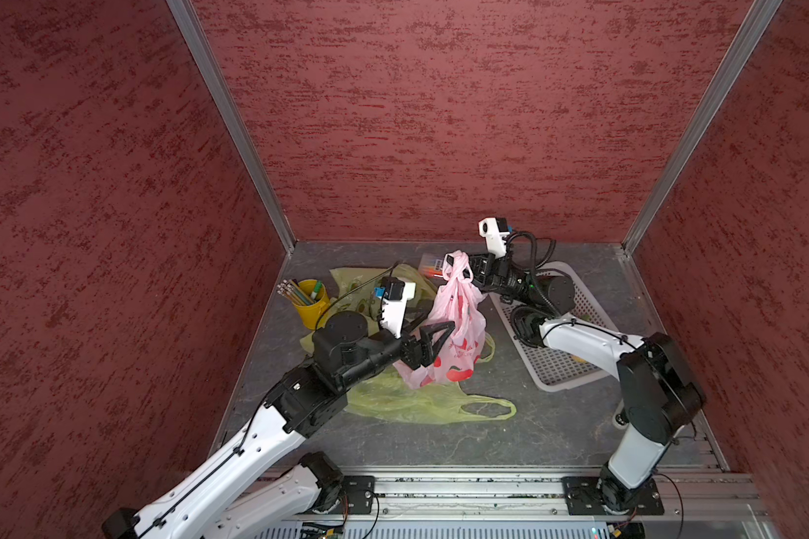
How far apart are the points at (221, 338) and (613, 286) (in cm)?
113.8
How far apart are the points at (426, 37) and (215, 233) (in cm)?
67.3
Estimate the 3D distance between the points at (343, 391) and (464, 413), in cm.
44.8
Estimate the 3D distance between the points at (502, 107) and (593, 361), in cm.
65.5
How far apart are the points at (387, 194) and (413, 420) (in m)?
0.663
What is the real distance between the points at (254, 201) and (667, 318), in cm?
129.1
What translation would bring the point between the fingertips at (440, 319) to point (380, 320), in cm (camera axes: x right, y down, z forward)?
-9.2, -0.9, -9.2
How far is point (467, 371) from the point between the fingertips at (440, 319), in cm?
14.6
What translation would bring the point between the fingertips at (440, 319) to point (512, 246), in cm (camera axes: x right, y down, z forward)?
13.9, -13.6, 4.9
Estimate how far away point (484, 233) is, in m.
0.676
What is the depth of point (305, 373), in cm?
50.5
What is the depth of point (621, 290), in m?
1.119
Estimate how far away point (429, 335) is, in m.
0.557
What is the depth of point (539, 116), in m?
0.911
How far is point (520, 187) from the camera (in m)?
1.081
